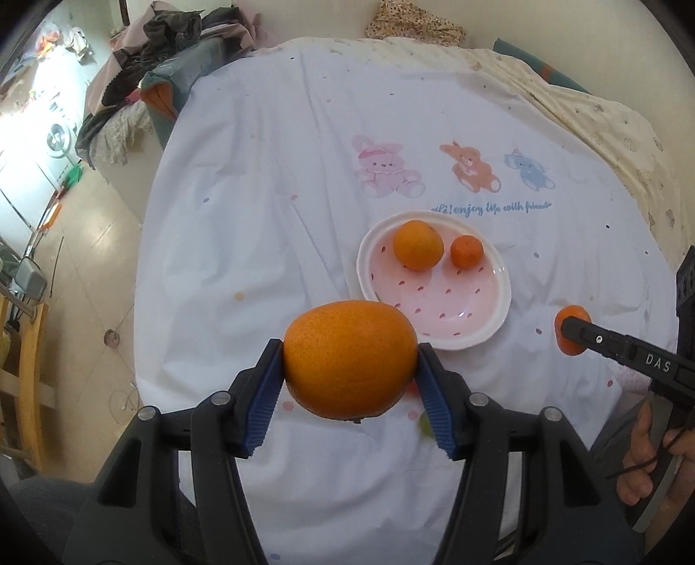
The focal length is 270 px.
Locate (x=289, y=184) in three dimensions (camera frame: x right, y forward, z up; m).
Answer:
(-0.089, 0.376, 0.141)

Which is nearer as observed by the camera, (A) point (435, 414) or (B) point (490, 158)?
(A) point (435, 414)

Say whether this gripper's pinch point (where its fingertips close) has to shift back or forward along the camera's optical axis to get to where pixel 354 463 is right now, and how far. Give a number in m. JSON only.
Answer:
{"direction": "forward", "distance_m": 0.074}

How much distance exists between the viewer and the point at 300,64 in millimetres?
544

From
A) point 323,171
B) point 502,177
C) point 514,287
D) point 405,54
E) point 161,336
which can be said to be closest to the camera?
point 161,336

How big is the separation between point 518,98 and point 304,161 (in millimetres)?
750

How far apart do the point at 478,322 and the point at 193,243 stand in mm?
366

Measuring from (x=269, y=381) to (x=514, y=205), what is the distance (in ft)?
1.560

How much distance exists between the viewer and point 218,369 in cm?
23.5

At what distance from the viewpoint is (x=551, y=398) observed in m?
0.233

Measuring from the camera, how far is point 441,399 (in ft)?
0.252

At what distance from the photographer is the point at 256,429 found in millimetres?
69

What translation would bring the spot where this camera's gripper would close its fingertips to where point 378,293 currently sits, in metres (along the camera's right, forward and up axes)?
(0.035, 0.178, 0.018)

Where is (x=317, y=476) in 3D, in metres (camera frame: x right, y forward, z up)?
(-0.028, 0.191, -0.178)

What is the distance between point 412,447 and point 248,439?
21.8cm

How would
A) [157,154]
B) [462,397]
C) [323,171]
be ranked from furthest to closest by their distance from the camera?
1. [157,154]
2. [323,171]
3. [462,397]

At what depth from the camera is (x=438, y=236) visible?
309 millimetres

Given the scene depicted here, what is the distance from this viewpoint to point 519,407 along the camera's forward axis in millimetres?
232

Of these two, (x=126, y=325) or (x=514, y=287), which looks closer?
(x=514, y=287)

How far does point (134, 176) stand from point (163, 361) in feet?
2.336

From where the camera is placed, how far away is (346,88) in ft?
1.752

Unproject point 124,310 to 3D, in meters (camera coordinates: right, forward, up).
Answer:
(-0.923, 0.812, -0.129)

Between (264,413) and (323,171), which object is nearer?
(264,413)

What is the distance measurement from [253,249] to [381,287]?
0.523ft

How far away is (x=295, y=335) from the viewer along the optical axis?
4.14 inches

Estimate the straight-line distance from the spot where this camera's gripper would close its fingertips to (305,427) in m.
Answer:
0.142

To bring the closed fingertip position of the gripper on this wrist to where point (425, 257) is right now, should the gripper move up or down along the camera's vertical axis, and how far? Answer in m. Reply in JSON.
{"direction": "up", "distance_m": 0.059}
